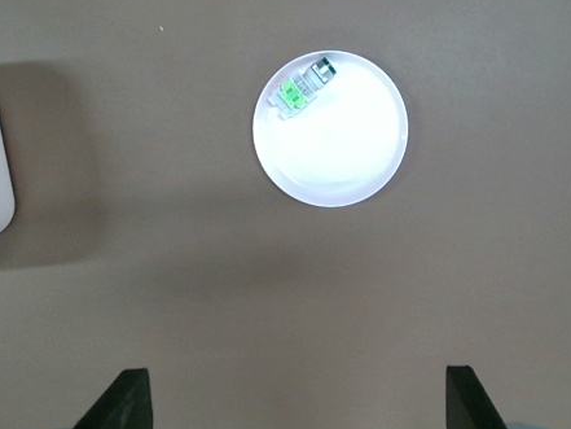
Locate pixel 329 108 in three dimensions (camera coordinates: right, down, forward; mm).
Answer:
(54, -129, 602)

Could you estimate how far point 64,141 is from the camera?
654 mm

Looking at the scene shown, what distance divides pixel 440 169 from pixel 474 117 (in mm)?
74

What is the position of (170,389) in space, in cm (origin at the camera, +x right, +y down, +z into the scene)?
(-15.5, 23.7, 70.7)

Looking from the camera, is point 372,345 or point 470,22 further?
point 372,345

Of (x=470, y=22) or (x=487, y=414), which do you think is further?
(x=470, y=22)

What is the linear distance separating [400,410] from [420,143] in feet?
1.173

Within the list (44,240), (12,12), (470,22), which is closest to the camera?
(470,22)

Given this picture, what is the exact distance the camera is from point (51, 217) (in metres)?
0.677

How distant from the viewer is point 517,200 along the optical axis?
0.595m

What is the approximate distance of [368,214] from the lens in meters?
0.623

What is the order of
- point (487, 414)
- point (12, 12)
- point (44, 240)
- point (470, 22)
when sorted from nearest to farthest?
1. point (487, 414)
2. point (470, 22)
3. point (12, 12)
4. point (44, 240)

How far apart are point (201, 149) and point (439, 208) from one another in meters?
0.305

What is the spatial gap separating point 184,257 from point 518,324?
441 mm

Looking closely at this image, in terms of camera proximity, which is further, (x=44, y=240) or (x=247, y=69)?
(x=44, y=240)

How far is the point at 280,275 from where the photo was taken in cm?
65.4

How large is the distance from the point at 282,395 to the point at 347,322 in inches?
5.44

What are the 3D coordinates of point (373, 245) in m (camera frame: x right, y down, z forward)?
(0.112, 0.039, 0.630)

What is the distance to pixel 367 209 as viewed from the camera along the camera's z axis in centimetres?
62.2

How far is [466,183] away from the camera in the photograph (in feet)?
1.966

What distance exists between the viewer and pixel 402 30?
1.880ft

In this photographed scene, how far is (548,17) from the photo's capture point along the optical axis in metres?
0.548

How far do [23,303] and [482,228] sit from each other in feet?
2.006
